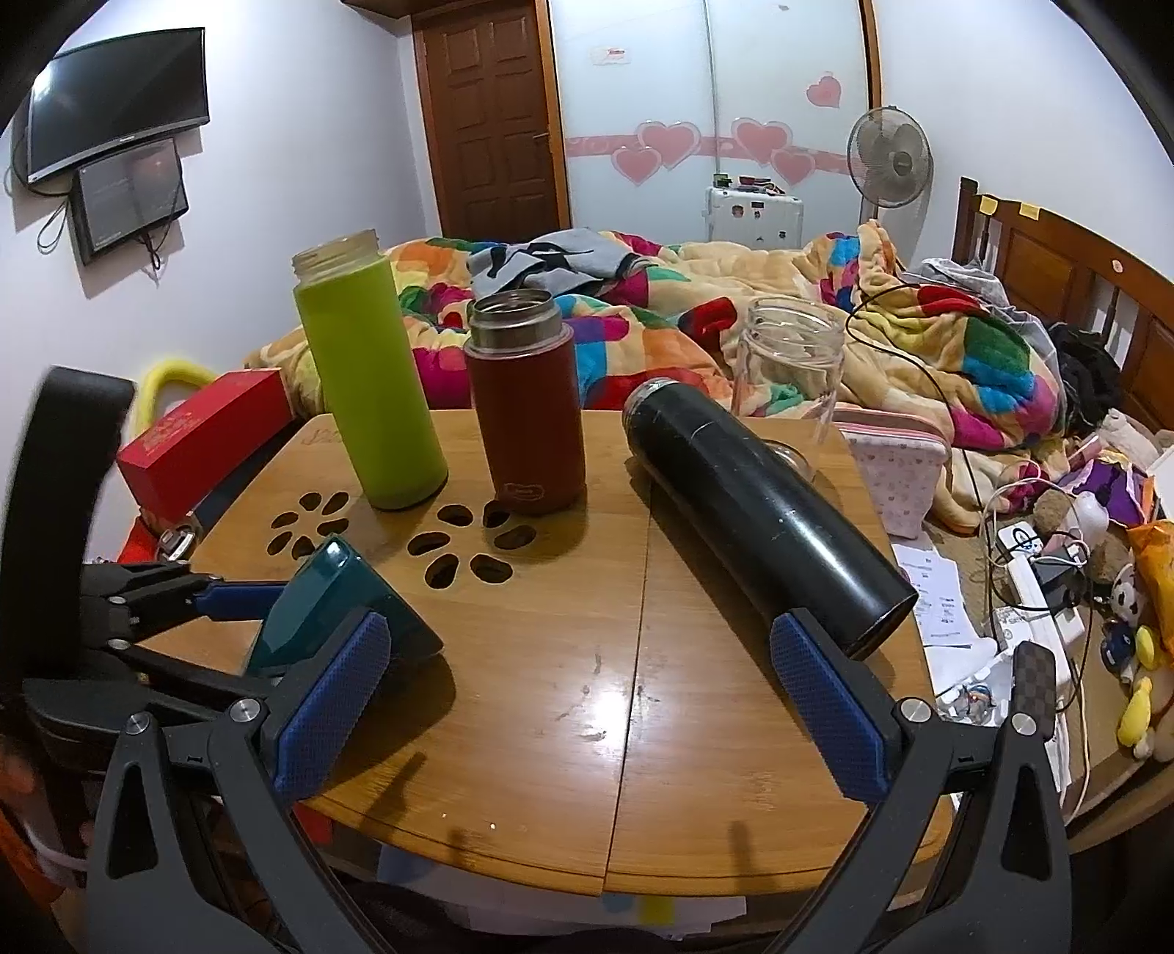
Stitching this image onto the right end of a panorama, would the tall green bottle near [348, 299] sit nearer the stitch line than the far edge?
Yes
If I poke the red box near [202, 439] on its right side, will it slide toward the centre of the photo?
No
